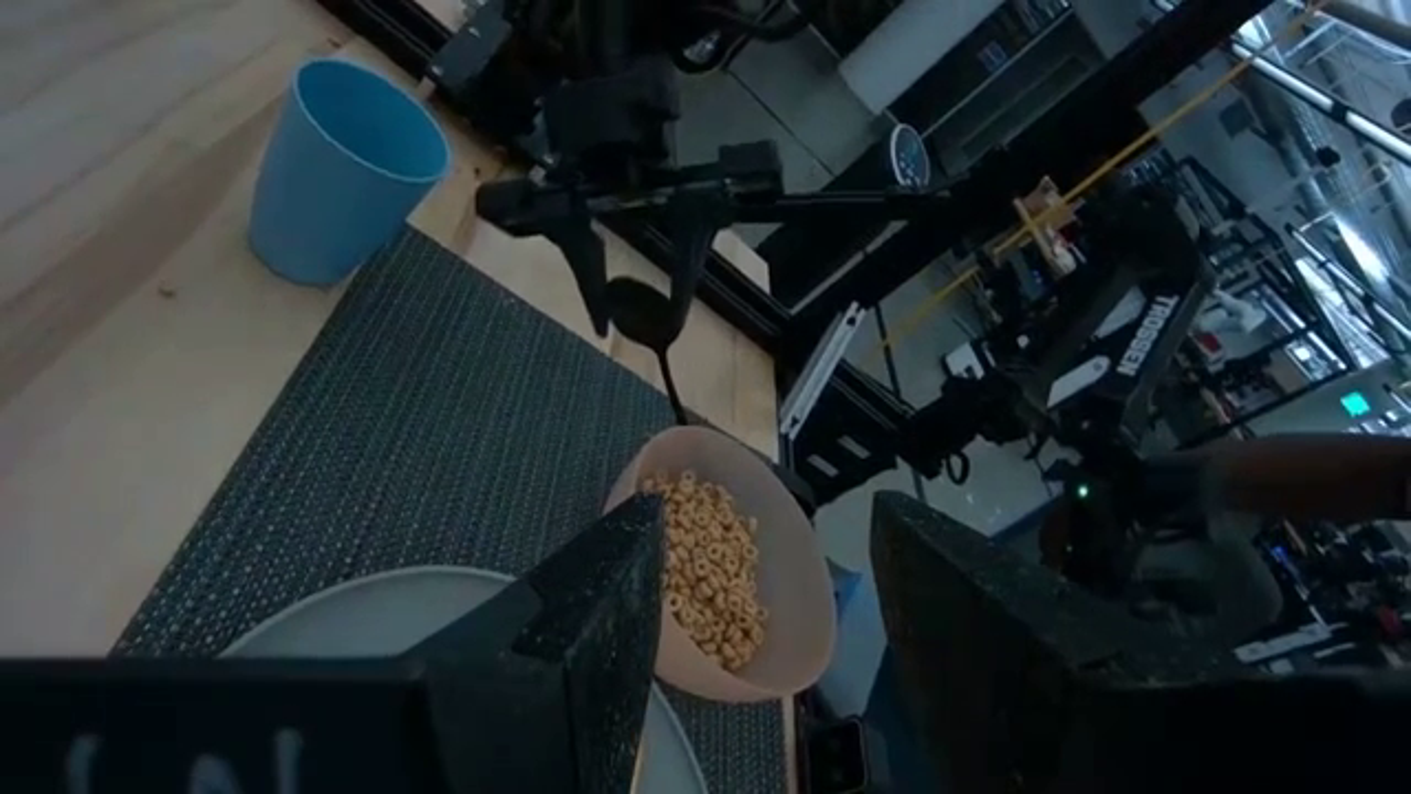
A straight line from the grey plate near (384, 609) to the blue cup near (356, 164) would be 206 mm long.
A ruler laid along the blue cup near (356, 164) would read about 118 mm.
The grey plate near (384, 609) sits 321 mm from the camera.
